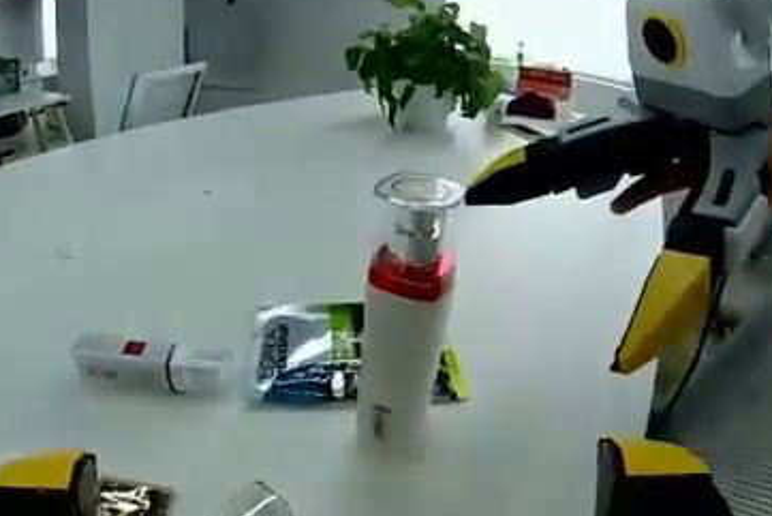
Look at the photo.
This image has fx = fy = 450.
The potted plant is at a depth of thirty-eight inches.
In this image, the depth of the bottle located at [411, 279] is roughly eight inches.
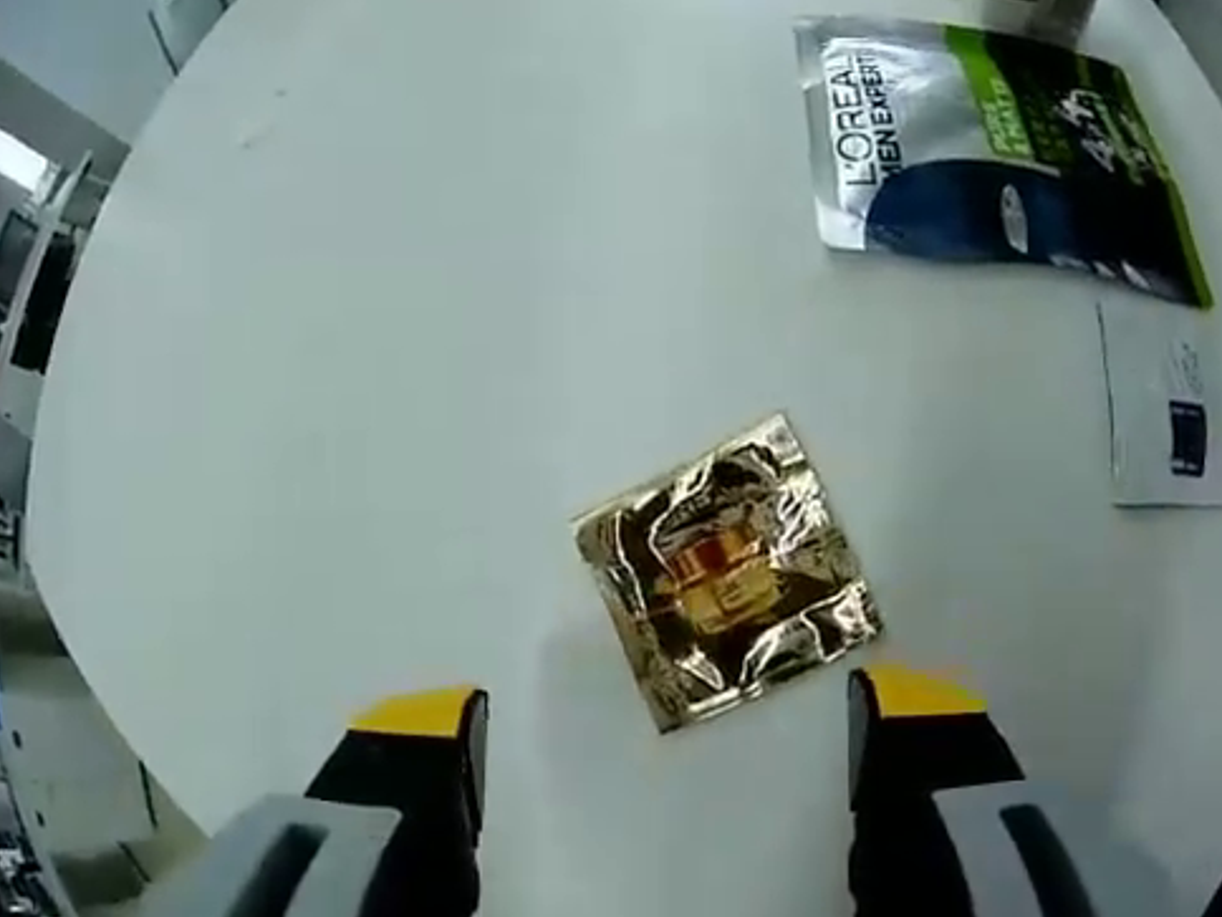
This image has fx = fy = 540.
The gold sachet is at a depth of five inches.
